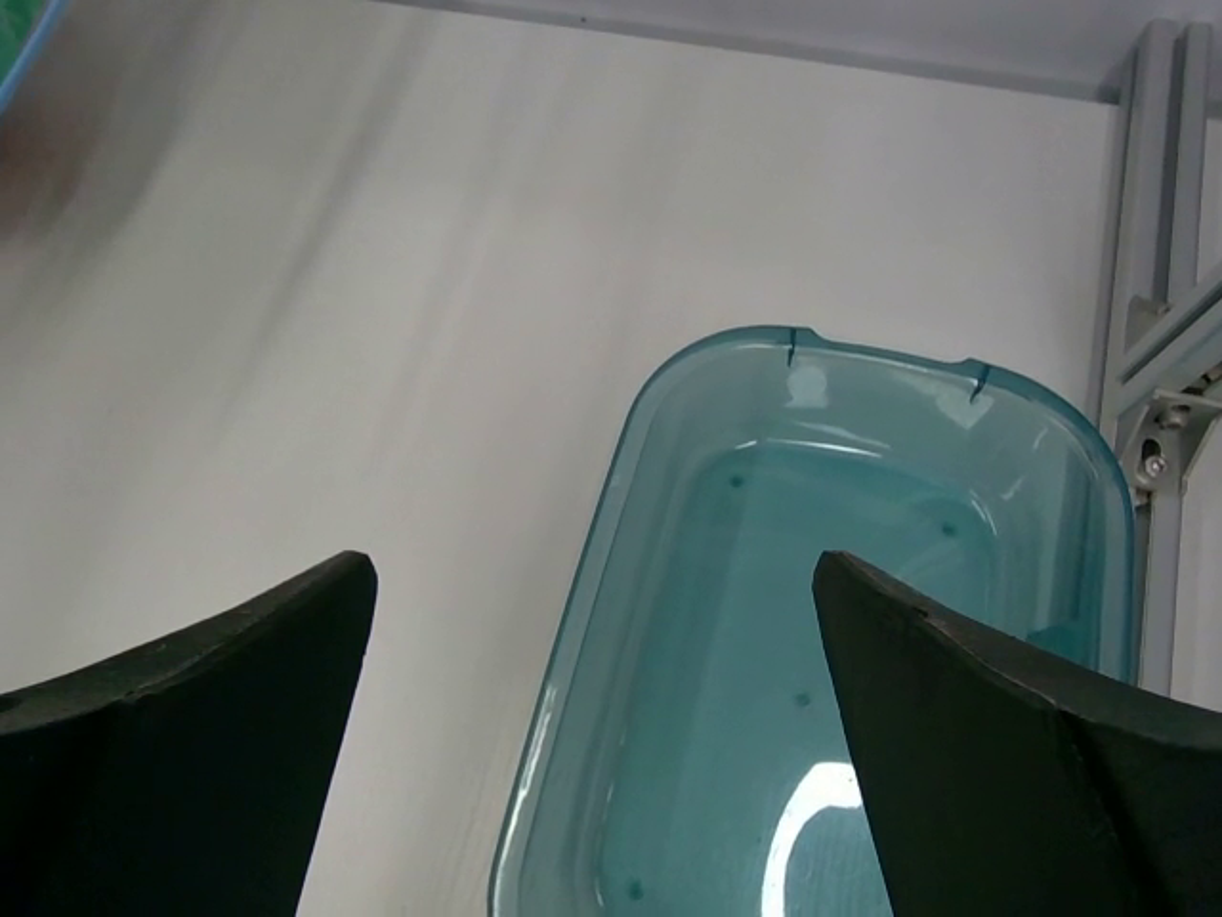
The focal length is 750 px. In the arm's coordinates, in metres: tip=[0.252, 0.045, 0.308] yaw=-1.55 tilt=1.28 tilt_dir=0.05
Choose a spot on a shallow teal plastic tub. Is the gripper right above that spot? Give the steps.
Shallow teal plastic tub: at (684, 788)
Spot straight below the gripper: (655, 707)
Error right in the image ≈ 0.014 m
Error up in the image ≈ -0.043 m
Image right, in the arm's axes = (cos(yaw), sin(yaw)) = (cos(-1.55), sin(-1.55)) = (0.021, -1.000)
Image up, in the arm's axes = (-sin(yaw), cos(yaw)) = (1.000, 0.021)
Move = error right * image right + error up * image up = 0.014 * (0.021, -1.000) + (-0.043) * (1.000, 0.021) = (-0.043, -0.015) m
New position = tip + move = (0.252, 0.045) + (-0.043, -0.015) = (0.209, 0.030) m
Length of the move = sqrt((-0.043)^2 + (-0.015)^2) = 0.046 m
Lined up (within 0.02 m)? 0.046 >= 0.02, so no
